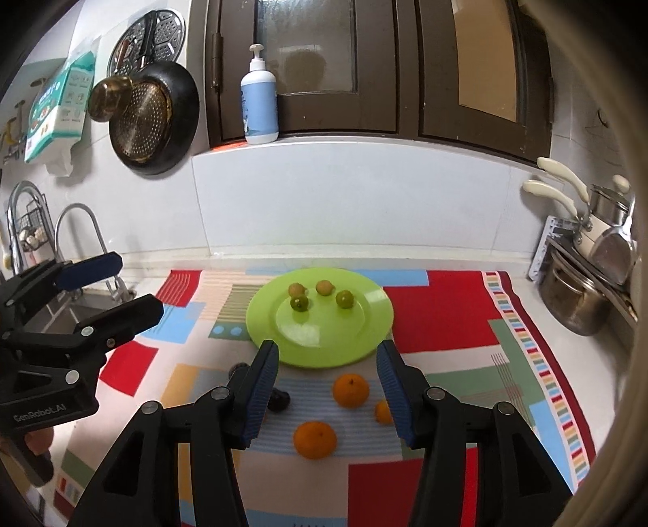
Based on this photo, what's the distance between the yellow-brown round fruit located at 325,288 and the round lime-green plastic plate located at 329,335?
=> Roughly 91 millimeters.
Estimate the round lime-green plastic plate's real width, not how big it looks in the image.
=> 214 millimeters
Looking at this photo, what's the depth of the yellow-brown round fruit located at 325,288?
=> 406 millimeters or so.
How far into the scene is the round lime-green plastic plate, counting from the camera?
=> That's 342 millimeters.
